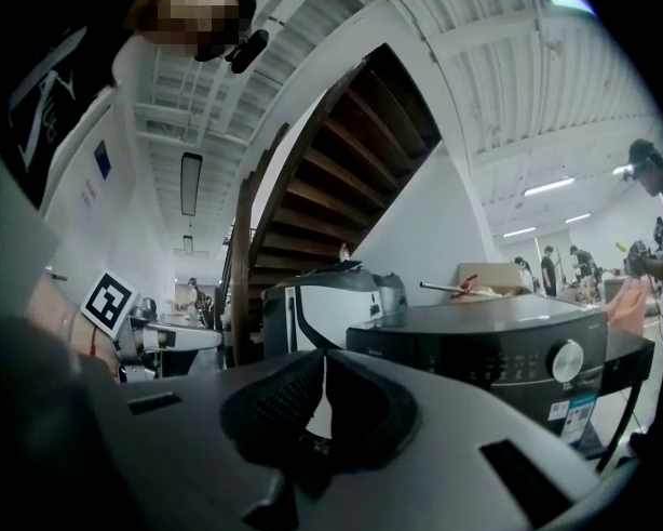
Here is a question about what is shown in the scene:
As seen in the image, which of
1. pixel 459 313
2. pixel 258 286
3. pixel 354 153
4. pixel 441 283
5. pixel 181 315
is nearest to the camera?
pixel 459 313

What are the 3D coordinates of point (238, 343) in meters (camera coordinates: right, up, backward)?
(-0.892, -0.743, -1.333)

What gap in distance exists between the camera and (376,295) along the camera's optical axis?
3.017ft

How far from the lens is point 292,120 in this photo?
3.612ft

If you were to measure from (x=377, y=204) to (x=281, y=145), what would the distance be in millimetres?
1198

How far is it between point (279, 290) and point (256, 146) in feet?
4.67

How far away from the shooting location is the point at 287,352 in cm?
76.8

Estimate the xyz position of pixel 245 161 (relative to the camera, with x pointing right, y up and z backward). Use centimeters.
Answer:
(-95.6, 117.4, -152.6)

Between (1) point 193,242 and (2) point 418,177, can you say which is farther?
(1) point 193,242

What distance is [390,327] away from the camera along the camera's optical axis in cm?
39.8

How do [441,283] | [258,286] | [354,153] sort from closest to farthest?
[354,153]
[441,283]
[258,286]

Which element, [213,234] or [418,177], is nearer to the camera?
[418,177]

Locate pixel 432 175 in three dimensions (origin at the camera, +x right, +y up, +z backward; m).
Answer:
(1.148, 1.021, -1.558)

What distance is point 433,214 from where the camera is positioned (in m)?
1.57

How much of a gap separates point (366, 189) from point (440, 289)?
1203 mm

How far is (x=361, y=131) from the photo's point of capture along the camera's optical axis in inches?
45.68

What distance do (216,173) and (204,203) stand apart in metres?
0.79

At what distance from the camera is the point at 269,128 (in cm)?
112.8

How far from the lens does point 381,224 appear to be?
1941mm

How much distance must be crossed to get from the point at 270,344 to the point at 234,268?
942 mm

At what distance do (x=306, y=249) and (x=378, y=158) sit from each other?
1.23 m

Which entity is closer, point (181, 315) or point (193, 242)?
point (181, 315)

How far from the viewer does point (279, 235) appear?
153.5cm
